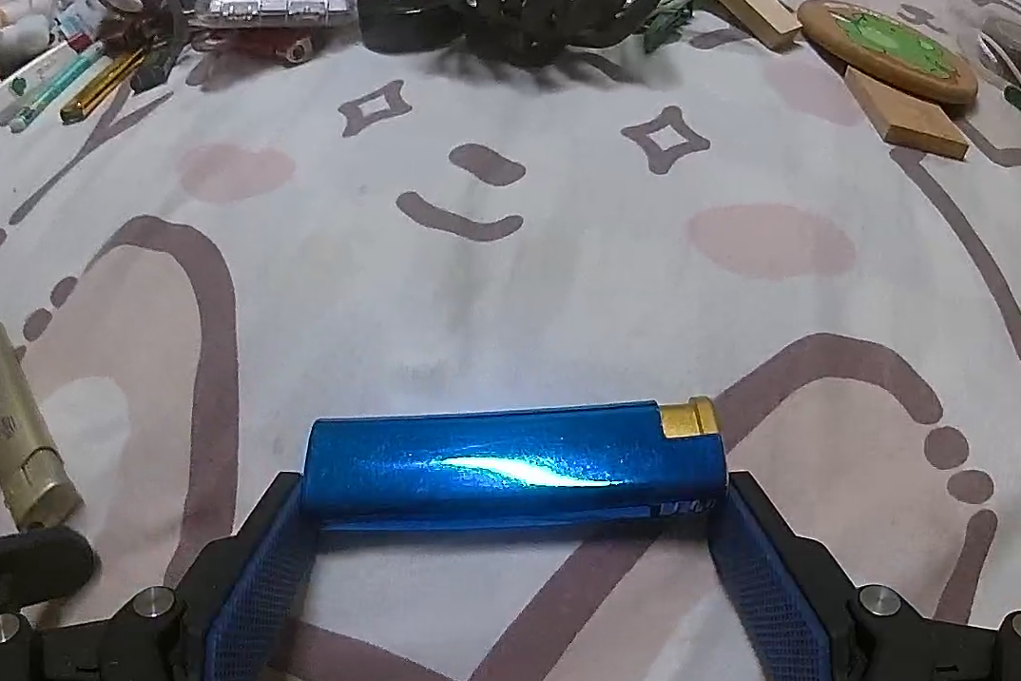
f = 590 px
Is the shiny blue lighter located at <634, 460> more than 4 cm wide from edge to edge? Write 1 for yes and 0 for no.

0

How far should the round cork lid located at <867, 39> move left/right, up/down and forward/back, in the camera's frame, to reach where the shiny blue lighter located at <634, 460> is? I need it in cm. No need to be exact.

14 cm left / 15 cm down / 10 cm back

